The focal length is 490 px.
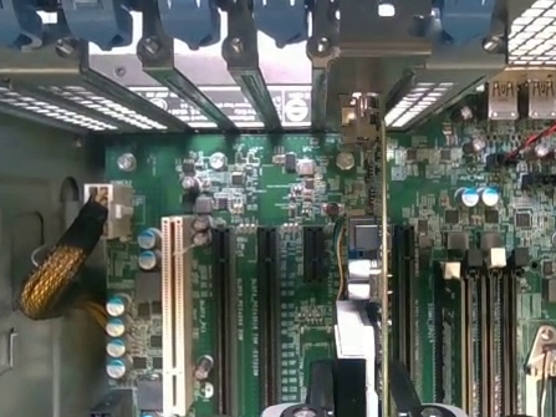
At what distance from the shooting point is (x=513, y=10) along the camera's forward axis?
11.1cm

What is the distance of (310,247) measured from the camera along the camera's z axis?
0.729 ft

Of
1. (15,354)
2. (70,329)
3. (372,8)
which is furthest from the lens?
(70,329)

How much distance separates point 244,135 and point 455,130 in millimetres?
98

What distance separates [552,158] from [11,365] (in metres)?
0.233

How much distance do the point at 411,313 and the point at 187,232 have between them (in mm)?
107

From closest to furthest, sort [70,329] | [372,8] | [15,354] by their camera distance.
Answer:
[372,8] → [15,354] → [70,329]

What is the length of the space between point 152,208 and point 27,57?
116 millimetres

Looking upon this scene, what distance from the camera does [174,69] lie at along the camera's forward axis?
121mm

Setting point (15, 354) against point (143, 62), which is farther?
point (15, 354)

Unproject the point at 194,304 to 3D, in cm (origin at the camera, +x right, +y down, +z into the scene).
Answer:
(-3.7, 4.4, 22.9)

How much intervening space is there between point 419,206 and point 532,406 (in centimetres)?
10.6

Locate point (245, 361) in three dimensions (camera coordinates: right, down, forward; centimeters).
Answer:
(-1.4, 7.0, 22.8)

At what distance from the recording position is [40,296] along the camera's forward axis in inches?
6.50

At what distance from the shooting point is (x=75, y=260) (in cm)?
16.6

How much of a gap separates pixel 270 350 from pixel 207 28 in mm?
160

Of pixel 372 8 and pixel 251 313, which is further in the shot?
pixel 251 313

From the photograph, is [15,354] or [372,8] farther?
[15,354]

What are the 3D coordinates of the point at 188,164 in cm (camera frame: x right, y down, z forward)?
(-4.1, -2.0, 22.8)

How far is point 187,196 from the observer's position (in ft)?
0.750

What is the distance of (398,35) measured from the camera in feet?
0.365

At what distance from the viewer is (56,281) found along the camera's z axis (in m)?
0.165

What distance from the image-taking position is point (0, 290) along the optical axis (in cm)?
17.0
